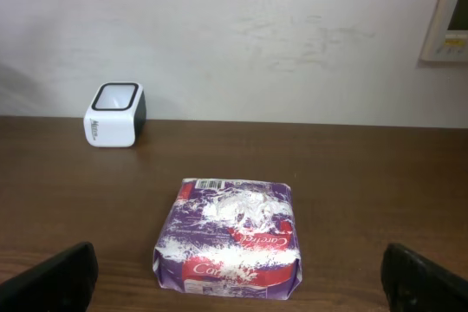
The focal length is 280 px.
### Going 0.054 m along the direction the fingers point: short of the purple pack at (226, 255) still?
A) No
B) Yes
B) Yes

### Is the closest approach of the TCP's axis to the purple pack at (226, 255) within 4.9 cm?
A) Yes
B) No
B) No

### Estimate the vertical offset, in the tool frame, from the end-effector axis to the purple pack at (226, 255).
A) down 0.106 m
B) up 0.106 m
A) down 0.106 m

